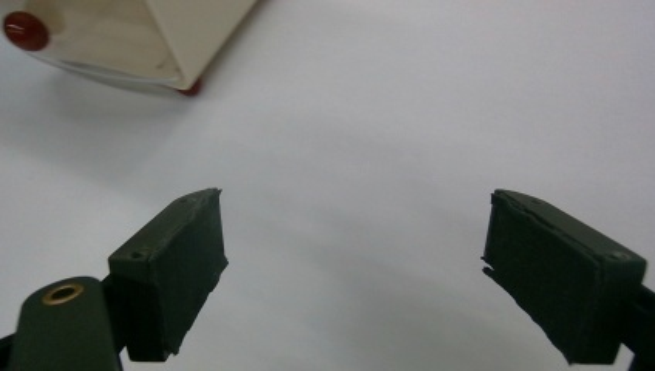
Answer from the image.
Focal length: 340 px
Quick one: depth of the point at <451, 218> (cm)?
Its depth is about 15.9 centimetres.
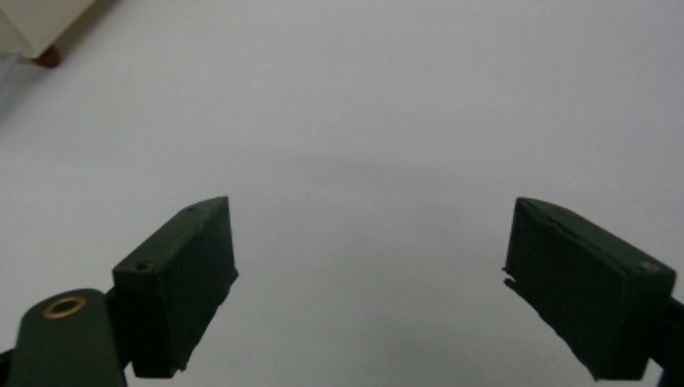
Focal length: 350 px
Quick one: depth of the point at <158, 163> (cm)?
Its depth is about 19.3 centimetres.
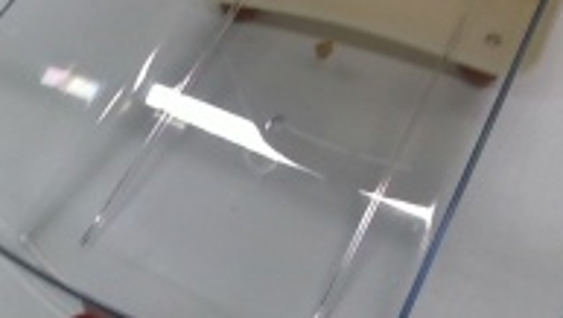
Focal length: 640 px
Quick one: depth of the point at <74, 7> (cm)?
Its depth is about 26.6 centimetres.
